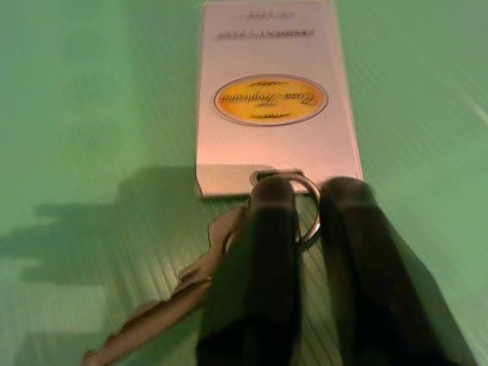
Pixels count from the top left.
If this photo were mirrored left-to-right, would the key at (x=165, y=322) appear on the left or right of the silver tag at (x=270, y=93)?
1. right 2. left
1
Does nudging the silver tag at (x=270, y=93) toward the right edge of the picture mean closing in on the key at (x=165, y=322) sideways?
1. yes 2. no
2
